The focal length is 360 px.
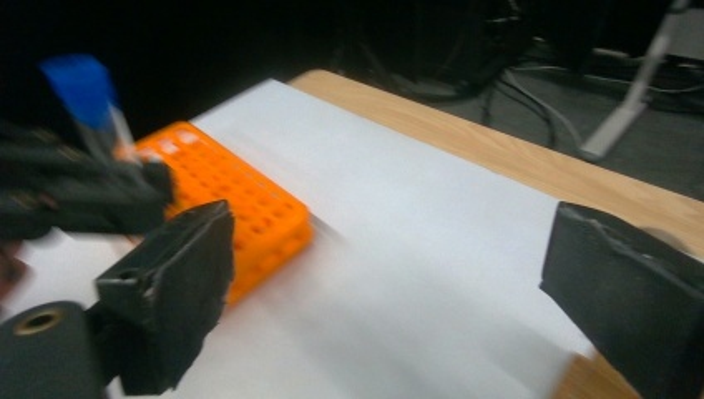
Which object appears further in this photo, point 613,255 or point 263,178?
point 263,178

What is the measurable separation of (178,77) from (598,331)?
120.2 centimetres

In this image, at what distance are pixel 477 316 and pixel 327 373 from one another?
12.0 cm

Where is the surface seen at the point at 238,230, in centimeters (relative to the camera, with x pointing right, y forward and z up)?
(-9.5, 30.2, -2.6)

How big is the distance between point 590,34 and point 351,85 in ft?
4.060

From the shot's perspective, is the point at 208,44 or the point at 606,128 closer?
the point at 208,44

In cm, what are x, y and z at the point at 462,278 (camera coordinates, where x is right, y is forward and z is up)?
(9.2, 30.0, -6.6)

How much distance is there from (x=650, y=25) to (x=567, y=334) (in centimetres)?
201.8

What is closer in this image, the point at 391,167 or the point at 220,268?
the point at 220,268

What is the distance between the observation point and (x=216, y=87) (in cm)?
118.2

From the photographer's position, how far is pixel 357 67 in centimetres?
159.3

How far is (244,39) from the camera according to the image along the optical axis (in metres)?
1.218

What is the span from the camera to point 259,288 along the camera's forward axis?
316 millimetres

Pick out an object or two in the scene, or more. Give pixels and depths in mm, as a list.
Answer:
- orange rack [241, 206]: 321 mm
- table [397, 275]: 309 mm

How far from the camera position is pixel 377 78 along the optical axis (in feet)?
5.193

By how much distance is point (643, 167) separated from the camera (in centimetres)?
122.6

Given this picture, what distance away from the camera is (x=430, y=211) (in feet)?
1.167

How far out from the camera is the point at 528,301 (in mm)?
279
